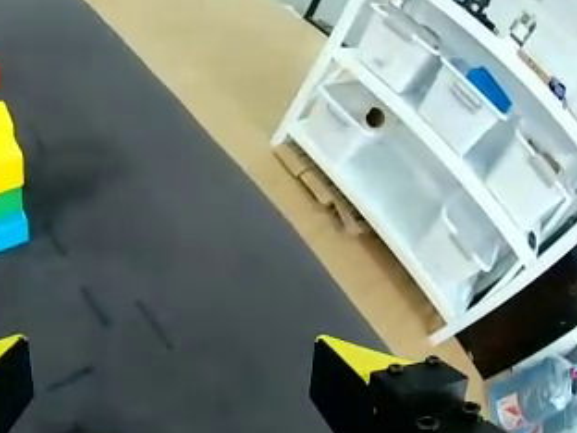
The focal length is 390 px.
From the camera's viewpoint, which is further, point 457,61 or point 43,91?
point 457,61

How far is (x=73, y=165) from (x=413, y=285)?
61.87 inches

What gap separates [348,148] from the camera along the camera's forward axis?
1.539m

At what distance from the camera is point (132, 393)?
23.3cm

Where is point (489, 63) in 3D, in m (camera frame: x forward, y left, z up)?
(1.411, -0.888, 0.609)

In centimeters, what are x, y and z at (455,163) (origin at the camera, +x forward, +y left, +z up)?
(126.1, -58.9, 17.2)

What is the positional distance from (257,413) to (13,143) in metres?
0.260

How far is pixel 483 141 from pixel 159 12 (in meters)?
1.958

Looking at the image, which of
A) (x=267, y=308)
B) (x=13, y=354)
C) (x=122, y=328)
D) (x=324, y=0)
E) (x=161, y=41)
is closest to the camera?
(x=13, y=354)

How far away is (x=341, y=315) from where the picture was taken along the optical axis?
37.1 cm

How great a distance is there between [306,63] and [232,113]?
1.002 metres

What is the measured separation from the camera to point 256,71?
2126mm

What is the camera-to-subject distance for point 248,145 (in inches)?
65.95

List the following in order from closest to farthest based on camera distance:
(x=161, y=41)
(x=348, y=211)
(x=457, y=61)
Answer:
(x=457, y=61)
(x=348, y=211)
(x=161, y=41)

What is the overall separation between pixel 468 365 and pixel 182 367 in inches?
64.28

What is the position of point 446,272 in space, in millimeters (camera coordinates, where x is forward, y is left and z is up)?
(1439, -631, -216)

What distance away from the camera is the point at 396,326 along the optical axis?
1456 millimetres

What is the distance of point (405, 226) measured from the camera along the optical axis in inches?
61.62

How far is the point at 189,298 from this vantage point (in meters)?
0.301

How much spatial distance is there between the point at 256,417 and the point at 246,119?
1.648 metres

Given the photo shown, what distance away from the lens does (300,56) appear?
8.333ft

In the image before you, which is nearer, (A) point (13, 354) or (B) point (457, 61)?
(A) point (13, 354)
